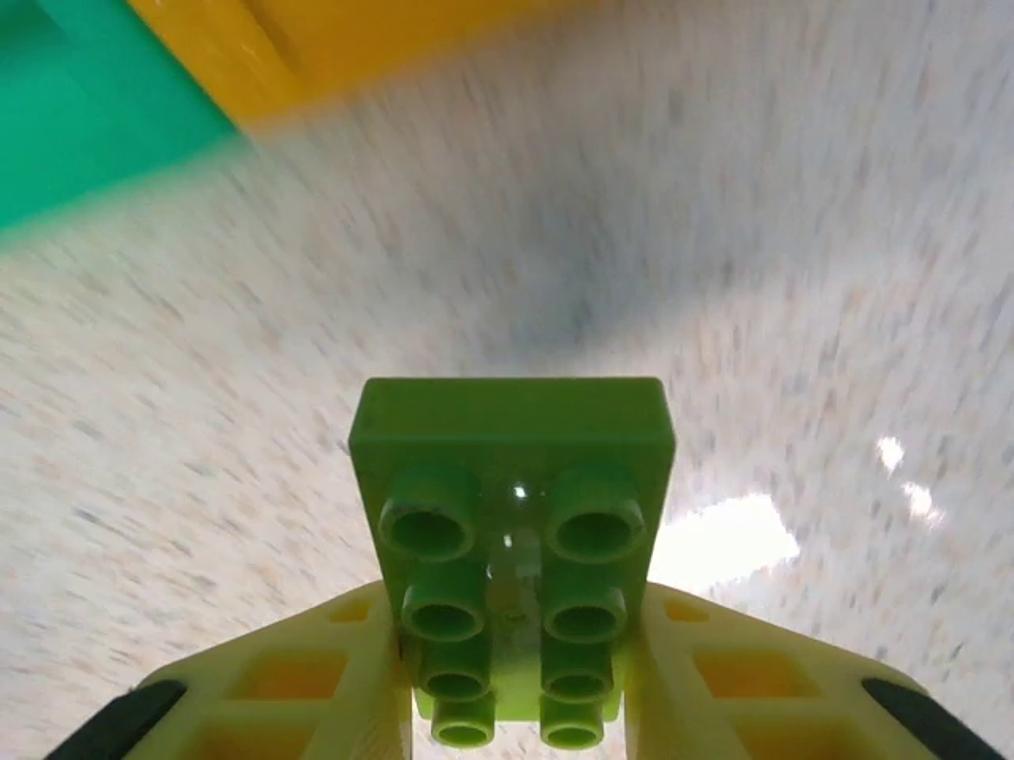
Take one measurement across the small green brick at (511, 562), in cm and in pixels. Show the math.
Actual size ≈ 3.1 cm
Edge pixels: (381, 562), (648, 562)
Size in the image = 648 - 381 = 267 px
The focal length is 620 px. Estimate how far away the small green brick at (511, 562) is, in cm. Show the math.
Depth = focal length * actual size / size in the image = 620 * 3.1 / 267 = 7.2 cm
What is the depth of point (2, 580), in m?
0.185
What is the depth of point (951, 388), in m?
0.141
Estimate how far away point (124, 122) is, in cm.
10.7
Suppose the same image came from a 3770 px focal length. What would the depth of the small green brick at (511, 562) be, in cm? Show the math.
Depth = focal length * actual size / size in the image = 3770 * 3.1 / 267 = 43.8 cm
